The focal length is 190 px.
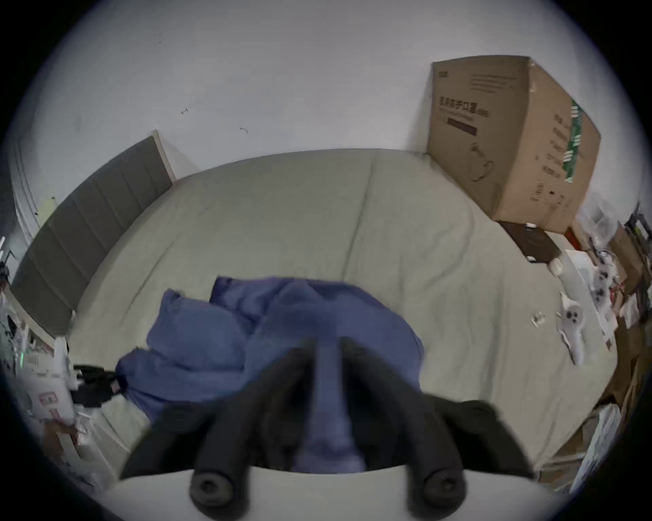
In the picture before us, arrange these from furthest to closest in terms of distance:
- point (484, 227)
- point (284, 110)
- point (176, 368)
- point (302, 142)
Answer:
point (302, 142) → point (284, 110) → point (484, 227) → point (176, 368)

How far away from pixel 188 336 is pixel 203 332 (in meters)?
0.037

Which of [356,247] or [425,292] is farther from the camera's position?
[356,247]

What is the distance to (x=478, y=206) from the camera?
45.7 centimetres

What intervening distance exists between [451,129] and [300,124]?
2.237 feet

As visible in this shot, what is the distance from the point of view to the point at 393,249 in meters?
0.354

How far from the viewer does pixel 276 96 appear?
0.666 m

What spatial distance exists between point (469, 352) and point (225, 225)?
1.902ft

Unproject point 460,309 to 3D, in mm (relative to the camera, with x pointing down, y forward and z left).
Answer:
(78, 255, -216)

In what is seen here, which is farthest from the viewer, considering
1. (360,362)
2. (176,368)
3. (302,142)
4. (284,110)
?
(302,142)

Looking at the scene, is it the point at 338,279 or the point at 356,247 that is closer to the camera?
the point at 338,279

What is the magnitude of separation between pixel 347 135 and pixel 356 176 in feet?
1.334

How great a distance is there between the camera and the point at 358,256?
0.348m

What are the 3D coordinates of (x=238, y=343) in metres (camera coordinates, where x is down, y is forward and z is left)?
(0.117, 0.237, 0.123)

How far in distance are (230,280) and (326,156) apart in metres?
0.676

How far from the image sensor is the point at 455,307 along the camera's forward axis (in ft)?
0.851

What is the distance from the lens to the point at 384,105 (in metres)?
0.684

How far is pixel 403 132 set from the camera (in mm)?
769

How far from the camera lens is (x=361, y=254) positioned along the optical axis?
352mm

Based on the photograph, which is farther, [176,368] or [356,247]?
[356,247]

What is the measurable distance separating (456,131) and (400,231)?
22.12 inches

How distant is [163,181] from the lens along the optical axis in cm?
83.4

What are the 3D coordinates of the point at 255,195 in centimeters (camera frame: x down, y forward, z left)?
(-20.5, 55.5, 22.1)
